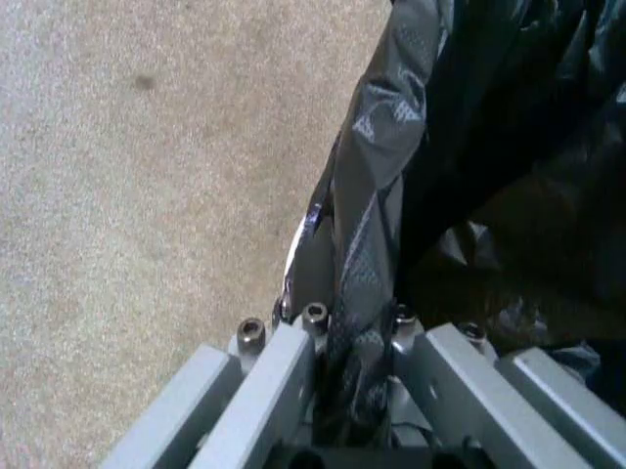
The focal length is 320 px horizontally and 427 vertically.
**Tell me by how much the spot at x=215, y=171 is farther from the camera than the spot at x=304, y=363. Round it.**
33 centimeters

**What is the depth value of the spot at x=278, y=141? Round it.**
45 centimeters

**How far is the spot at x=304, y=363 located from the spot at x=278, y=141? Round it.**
39 centimeters

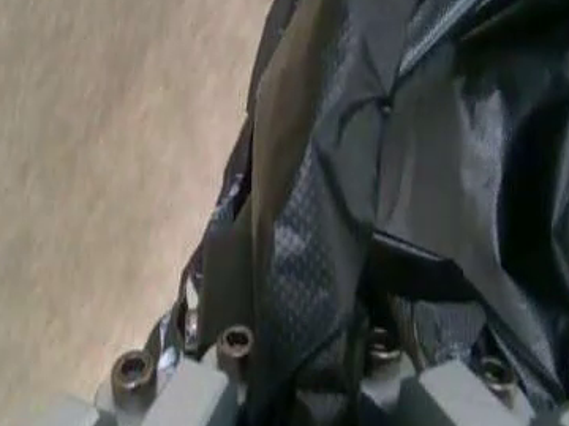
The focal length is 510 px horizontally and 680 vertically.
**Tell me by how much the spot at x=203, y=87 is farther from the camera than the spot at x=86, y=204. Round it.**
9 centimeters

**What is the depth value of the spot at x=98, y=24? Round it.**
41 centimeters

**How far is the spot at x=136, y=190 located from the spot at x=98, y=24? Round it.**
12 centimeters

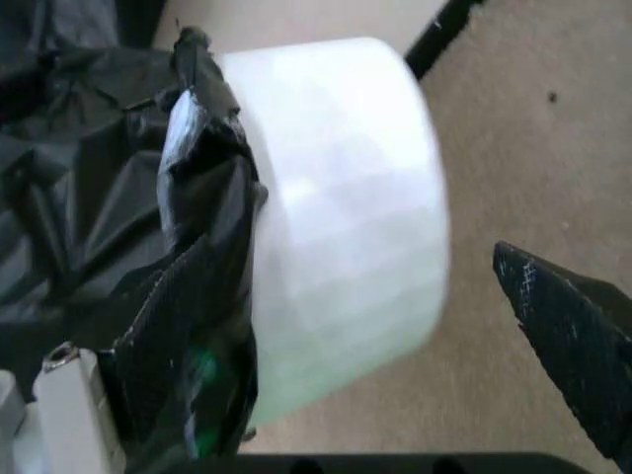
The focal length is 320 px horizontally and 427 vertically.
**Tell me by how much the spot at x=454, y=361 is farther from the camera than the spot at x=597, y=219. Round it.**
9 centimeters

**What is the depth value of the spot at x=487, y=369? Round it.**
41 centimeters

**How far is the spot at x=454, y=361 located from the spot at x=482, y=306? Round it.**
7 centimeters

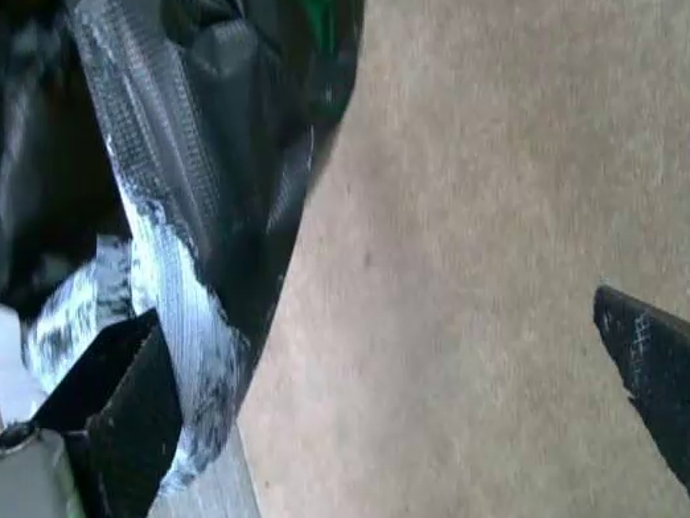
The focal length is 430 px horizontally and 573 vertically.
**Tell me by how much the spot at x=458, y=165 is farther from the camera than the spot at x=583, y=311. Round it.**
9 centimeters

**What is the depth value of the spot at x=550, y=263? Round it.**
45 centimeters

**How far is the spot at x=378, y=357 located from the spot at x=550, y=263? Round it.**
24 centimeters

